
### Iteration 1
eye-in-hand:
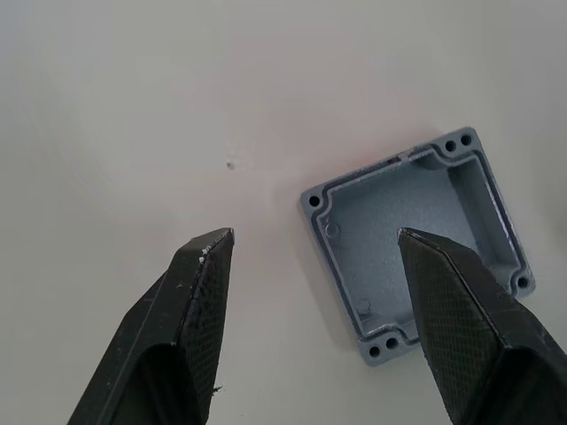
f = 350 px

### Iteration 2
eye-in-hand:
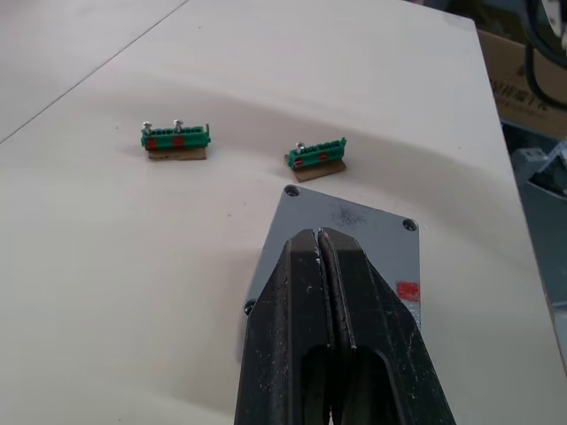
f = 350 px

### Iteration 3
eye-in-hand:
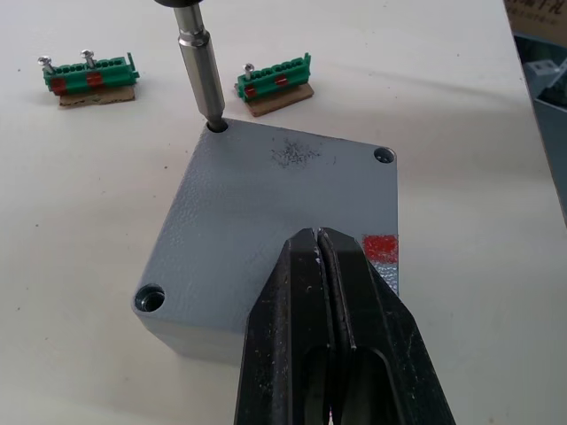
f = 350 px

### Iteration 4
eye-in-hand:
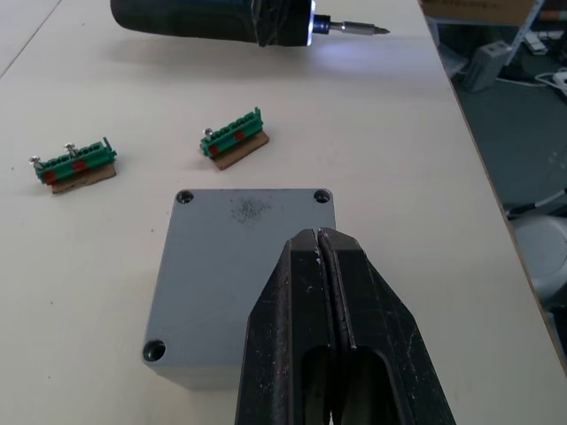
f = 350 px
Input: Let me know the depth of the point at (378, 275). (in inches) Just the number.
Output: 2.8
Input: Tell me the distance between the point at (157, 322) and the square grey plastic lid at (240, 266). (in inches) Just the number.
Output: 1.4
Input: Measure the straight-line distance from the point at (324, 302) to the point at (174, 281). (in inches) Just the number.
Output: 3.4
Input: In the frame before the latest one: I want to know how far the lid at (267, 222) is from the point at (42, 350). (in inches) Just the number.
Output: 4.1
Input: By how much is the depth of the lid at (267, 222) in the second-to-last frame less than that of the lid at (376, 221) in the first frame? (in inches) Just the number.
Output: 1.4
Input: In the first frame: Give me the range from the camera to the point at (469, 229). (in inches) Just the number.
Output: 5.8
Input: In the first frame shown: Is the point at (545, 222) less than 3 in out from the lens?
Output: no
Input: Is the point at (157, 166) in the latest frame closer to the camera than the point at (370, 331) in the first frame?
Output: no
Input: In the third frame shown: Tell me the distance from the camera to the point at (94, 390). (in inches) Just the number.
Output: 5.0
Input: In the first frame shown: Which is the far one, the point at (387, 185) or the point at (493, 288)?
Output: point at (387, 185)
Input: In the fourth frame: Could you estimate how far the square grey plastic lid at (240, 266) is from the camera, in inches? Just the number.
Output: 5.4
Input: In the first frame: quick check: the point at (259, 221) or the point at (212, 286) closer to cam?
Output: point at (212, 286)
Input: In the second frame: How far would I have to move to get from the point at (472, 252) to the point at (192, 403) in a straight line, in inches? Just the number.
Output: 8.1
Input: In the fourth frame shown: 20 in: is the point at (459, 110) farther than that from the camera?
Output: no
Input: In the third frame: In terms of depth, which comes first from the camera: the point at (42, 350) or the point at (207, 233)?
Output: point at (207, 233)
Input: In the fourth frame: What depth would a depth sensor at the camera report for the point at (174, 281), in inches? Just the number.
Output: 5.3
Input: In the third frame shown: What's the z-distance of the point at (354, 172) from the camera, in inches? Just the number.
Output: 4.8
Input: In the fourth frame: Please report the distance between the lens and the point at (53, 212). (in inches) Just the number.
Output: 8.7
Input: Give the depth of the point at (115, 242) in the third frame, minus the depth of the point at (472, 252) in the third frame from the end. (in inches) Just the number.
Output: -3.5
